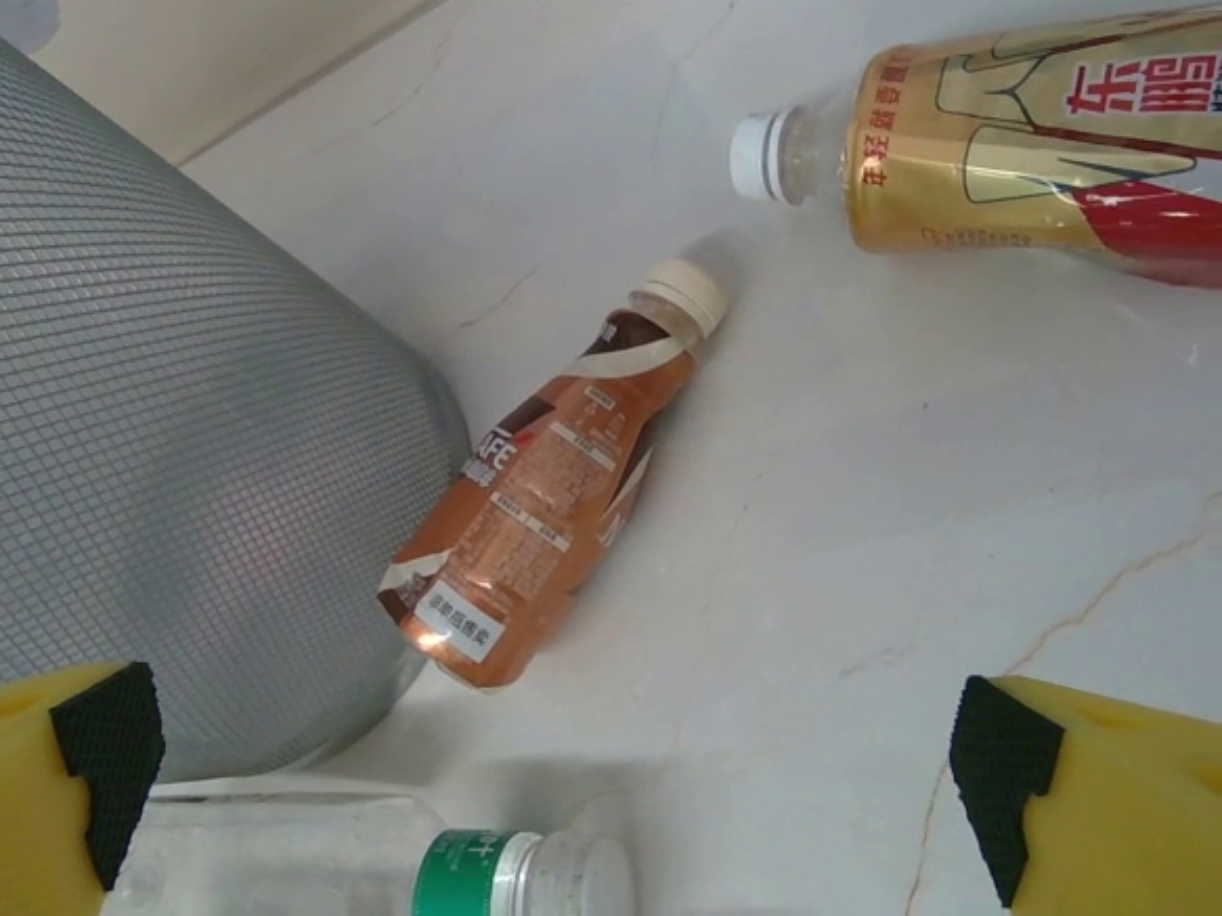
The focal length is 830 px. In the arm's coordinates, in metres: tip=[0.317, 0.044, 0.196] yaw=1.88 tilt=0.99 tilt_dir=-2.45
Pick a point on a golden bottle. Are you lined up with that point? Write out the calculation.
Golden bottle: at (1070, 139)
Going straight down, the gripper lands at: (872, 752)
Gap right in the image ≈ 0.082 m
Gap up in the image ≈ 0.143 m
Image right, in the arm's axes = (cos(yaw), sin(yaw)) = (cos(1.88), sin(1.88)) = (-0.304, 0.953)
Image up, in the arm's axes = (-sin(yaw), cos(yaw)) = (-0.953, -0.304)
Move = gap right · image right + gap up · image up = 0.082 · (-0.304, 0.953) + 0.143 · (-0.953, -0.304) = (-0.161, 0.035) m
Target = tip + move = (0.317, 0.044) + (-0.161, 0.035) = (0.156, 0.079) m
Length of the move = √((-0.161)² + 0.035²) = 0.165 m
Lined up (within 0.02 m)? 0.165 ≥ 0.02, so no
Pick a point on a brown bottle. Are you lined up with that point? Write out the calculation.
Brown bottle: at (489, 575)
Going straight down, the gripper lands at: (872, 752)
Gap right in the image ≈ -0.100 m
Gap up in the image ≈ 0.053 m
Image right, in the arm's axes = (cos(yaw), sin(yaw)) = (cos(1.88), sin(1.88)) = (-0.304, 0.953)
Image up, in the arm's axes = (-sin(yaw), cos(yaw)) = (-0.953, -0.304)
Move = gap right · image right + gap up · image up = -0.100 · (-0.304, 0.953) + 0.053 · (-0.953, -0.304) = (-0.020, -0.111) m
Target = tip + move = (0.317, 0.044) + (-0.020, -0.111) = (0.297, -0.067) m
Length of the move = √((-0.020)² + (-0.111)²) = 0.113 m
Lined up (within 0.02 m)? 0.113 ≥ 0.02, so no
